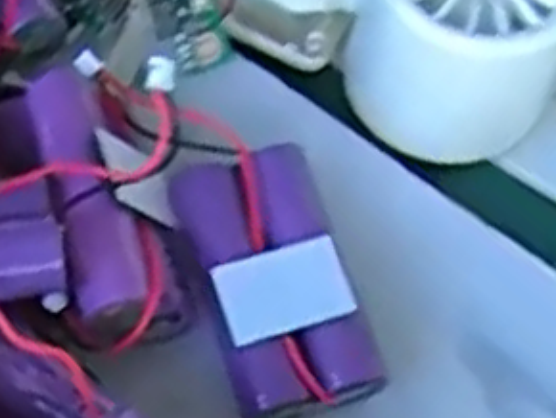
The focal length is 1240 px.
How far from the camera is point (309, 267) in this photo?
0.298 m

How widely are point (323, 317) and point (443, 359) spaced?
3.6cm

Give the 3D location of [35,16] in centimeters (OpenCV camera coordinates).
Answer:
(-6.3, -5.0, 32.0)

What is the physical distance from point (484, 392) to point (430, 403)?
0.014 metres

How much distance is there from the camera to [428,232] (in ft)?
1.082

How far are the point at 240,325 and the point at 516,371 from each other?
7.2cm

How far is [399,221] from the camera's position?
329 mm

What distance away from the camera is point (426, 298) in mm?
320

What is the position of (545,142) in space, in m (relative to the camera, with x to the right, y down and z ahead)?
(0.075, -0.019, 0.352)

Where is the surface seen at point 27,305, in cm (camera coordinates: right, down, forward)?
(-5.8, 2.3, 28.5)

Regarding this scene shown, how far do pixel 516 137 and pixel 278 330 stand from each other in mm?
97

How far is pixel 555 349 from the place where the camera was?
1.036 feet

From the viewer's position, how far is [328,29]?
0.359 m

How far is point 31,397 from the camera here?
271 mm

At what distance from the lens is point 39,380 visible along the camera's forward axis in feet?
0.891

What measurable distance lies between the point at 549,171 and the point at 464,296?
5.0cm

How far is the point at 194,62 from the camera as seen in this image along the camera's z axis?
34.0 cm
